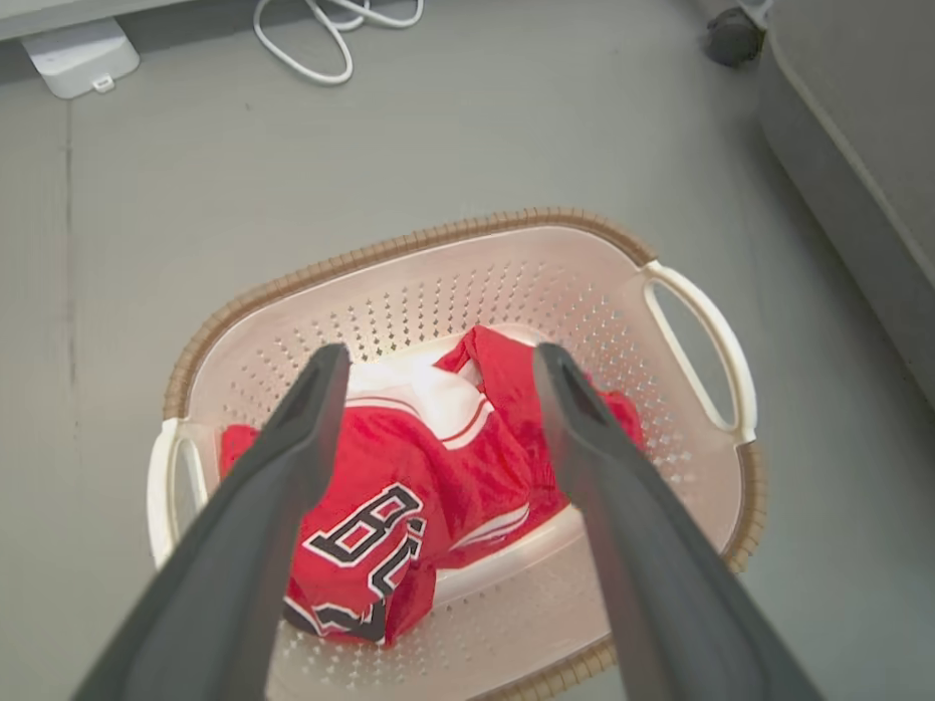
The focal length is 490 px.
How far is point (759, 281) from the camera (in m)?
0.48
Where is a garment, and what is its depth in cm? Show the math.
Pixel: (443, 483)
Edges: (392, 641), (493, 331)
Span in the image = sqrt((493 - 392)^2 + (641 - 331)^2) = 326 px
True span ≈ 21.4 cm
Depth = focal length * true span / span in the image = 490 * 21.4 / 326 = 32.2 cm
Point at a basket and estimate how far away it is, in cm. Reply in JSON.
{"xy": [536, 272], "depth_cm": 34.9}
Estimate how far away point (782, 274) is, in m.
0.49
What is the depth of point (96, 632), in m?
0.33
